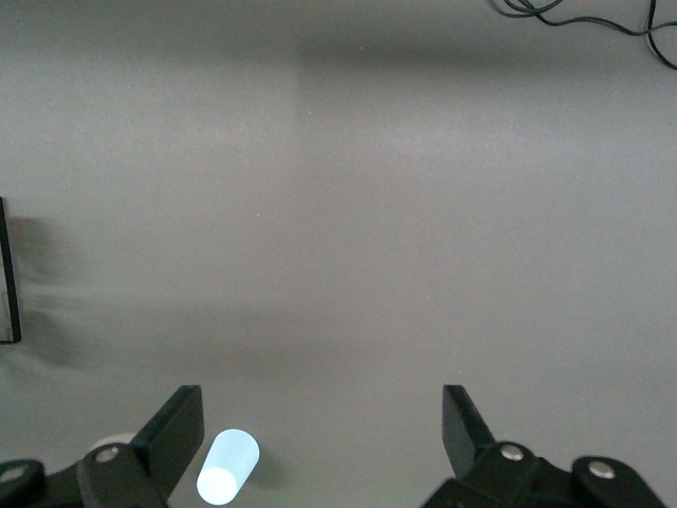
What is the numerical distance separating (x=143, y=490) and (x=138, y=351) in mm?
617

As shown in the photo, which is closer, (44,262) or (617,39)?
(617,39)

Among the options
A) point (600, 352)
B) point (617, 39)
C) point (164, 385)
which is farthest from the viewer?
point (164, 385)

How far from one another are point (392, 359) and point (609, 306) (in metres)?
0.319

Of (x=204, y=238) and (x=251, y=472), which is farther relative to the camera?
(x=251, y=472)

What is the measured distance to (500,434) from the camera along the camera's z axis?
2.029 ft

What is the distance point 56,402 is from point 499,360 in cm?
69.9

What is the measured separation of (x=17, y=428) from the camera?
2.179ft

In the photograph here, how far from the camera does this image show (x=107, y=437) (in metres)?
0.657

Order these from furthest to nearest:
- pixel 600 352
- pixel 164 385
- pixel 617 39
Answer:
pixel 164 385 > pixel 600 352 > pixel 617 39

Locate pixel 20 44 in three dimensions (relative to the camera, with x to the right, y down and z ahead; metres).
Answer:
(-0.451, -0.296, 0.572)

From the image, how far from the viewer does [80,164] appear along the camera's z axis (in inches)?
23.33

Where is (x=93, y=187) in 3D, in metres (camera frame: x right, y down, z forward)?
(-0.364, -0.100, 0.597)

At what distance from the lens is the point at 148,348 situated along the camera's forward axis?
63.0 cm

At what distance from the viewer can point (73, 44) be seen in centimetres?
56.8

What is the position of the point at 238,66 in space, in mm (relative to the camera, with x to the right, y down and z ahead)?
(-141, -260, 559)

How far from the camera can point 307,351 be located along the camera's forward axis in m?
0.616

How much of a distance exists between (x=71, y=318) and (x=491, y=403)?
0.657m

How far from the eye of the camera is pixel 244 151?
1.889 ft

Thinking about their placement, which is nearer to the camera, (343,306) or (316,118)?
(316,118)

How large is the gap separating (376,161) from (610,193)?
325 mm

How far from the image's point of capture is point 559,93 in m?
0.541

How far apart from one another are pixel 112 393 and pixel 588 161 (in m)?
0.786
